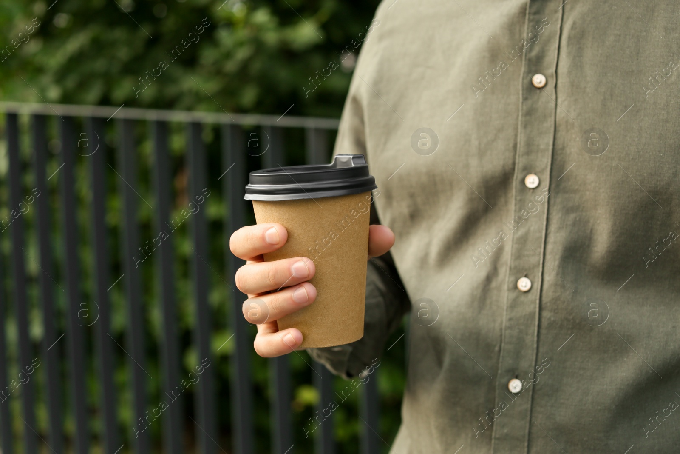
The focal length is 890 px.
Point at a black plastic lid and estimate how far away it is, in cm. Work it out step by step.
Location: (311, 180)
Opposite edges: (246, 188), (369, 173)
Apparent span = √((369 - 246)² + (188 - 173)²) = 124 px
Actual span ≈ 8.5 cm
Distance from the camera = focal length × actual span / apparent span = 890 × 8.5 / 124 = 61.0 cm
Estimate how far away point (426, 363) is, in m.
0.72
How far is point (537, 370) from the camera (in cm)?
65.6
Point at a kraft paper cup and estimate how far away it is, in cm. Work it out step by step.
Location: (321, 240)
Opposite edges: (309, 165), (339, 344)
Apparent span = √((339 - 309)² + (344 - 165)²) = 181 px
Actual span ≈ 12.8 cm
Distance from the camera = focal length × actual span / apparent span = 890 × 12.8 / 181 = 62.9 cm
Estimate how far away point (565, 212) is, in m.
0.65
